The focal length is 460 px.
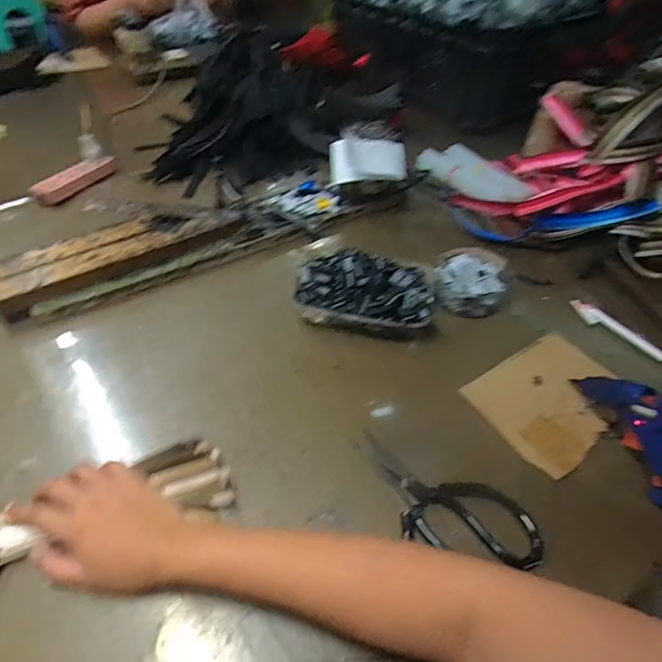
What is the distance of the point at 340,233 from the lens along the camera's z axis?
0.710m

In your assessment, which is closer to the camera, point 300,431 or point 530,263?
point 300,431

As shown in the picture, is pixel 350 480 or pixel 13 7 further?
pixel 13 7

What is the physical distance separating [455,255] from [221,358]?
0.340 meters

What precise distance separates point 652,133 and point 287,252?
23.37 inches

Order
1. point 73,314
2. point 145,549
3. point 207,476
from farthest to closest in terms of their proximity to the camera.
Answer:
1. point 73,314
2. point 207,476
3. point 145,549

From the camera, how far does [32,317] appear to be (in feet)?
1.780

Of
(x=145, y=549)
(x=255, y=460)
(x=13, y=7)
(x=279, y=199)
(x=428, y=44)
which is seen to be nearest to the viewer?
(x=145, y=549)

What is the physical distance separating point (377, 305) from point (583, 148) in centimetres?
47.0

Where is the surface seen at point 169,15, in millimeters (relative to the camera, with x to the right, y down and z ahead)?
(-457, -891, 1302)

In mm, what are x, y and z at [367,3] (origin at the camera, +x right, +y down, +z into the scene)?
(88, -788, 1110)

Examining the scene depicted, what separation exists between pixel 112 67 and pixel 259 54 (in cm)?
60.9

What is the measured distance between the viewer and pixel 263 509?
0.411m

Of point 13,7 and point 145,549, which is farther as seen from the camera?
point 13,7

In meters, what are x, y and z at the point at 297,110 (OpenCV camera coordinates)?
(-0.064, -0.425, 0.891)

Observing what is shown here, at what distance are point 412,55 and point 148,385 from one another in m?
0.946

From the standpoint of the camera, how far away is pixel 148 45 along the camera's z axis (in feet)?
4.342

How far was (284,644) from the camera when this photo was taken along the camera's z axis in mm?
340

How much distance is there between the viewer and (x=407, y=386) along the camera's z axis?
50.5 cm

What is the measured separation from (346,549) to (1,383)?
0.412 metres

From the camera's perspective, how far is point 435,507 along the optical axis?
1.355 ft

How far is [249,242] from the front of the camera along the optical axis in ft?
2.162

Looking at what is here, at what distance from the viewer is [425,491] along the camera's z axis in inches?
16.58
